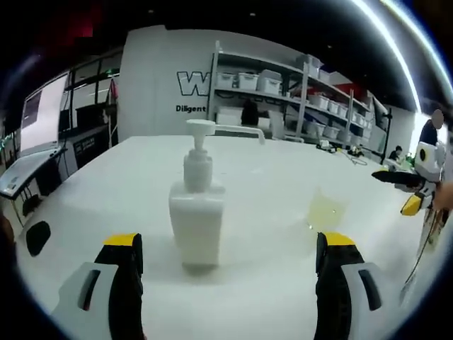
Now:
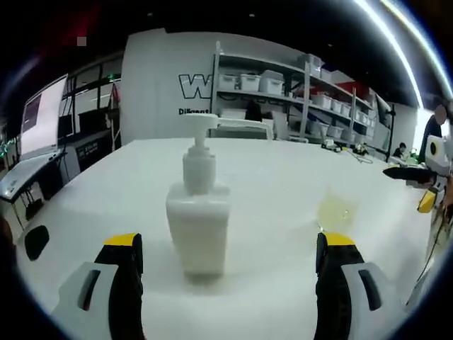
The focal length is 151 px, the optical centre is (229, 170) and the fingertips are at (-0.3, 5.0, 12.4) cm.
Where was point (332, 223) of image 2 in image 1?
[320, 222]
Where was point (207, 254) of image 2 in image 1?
[204, 248]
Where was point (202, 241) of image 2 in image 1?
[200, 235]
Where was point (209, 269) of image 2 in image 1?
[206, 261]
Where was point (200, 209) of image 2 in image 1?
[198, 206]
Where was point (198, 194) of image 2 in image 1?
[196, 192]
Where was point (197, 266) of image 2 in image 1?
[195, 259]
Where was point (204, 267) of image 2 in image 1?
[201, 259]
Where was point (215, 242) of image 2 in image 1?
[211, 237]
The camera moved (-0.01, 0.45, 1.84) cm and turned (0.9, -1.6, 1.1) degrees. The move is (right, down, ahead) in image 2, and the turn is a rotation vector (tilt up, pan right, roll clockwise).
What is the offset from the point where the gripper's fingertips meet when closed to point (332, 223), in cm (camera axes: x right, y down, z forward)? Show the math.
Match in image 1: (320, 222)
Lens distortion: too large to triangulate
Estimated depth ≈ 21.9 cm
Right of the camera ≈ 19.1 cm
Down from the camera ≈ 9.8 cm
Offset = (right, down, depth) - fingertips = (19.1, 9.8, 21.9) - (-0.3, 5.0, 12.4) = (19.4, 4.8, 9.5) cm
Between the fingers? no
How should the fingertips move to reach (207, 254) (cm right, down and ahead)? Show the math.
Match in image 1: (204, 248)
Lens distortion: too large to triangulate
Estimated depth ≈ 14.1 cm
Right of the camera ≈ -2.4 cm
Down from the camera ≈ 8.9 cm
Offset = (right, down, depth) - fingertips = (-2.4, 8.9, 14.1) - (-0.3, 5.0, 12.4) = (-2.1, 3.9, 1.7) cm
Between the fingers? no
